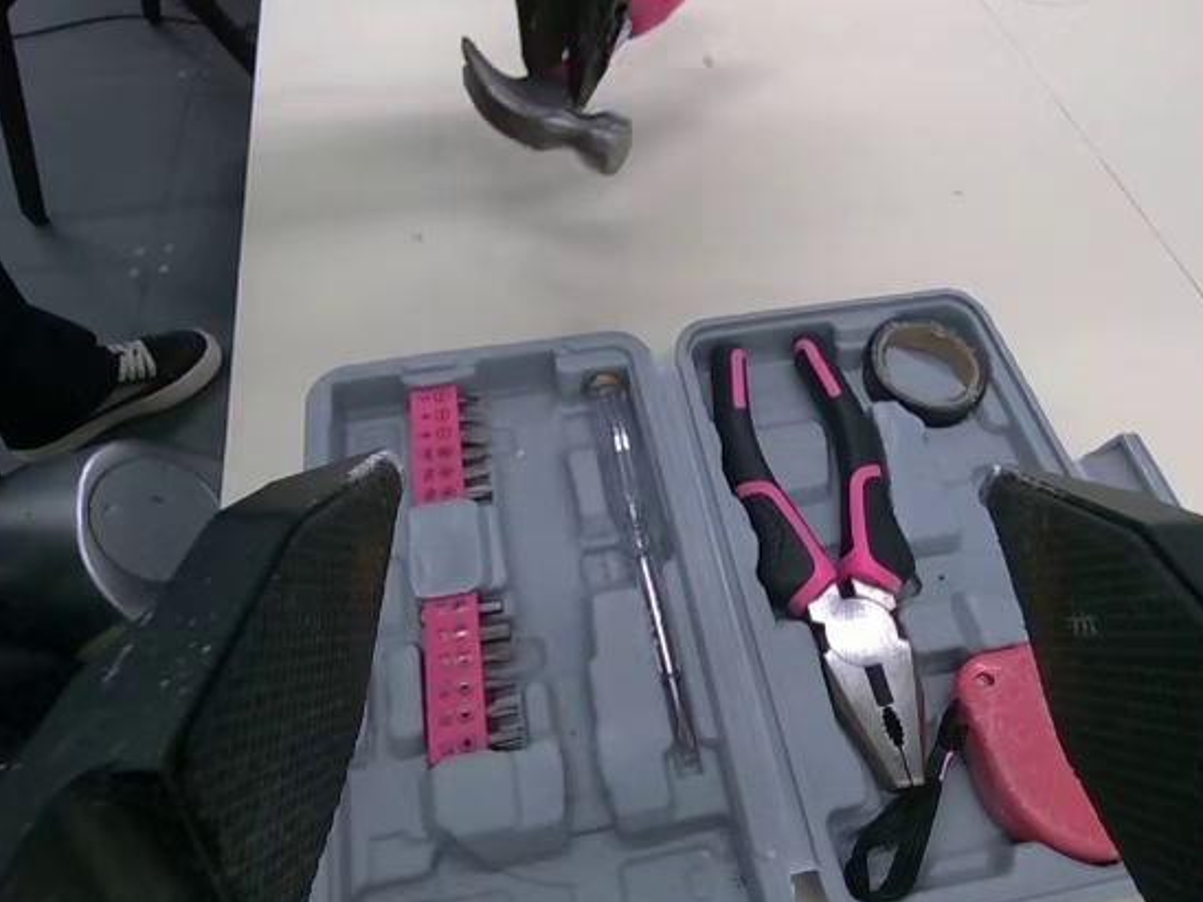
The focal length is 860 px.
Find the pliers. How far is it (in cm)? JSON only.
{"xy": [848, 600], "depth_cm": 25.5}
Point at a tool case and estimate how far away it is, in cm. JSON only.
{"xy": [580, 837], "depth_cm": 22.2}
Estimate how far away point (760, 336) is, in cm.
31.2
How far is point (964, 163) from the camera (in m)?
0.390
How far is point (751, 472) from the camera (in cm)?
27.8
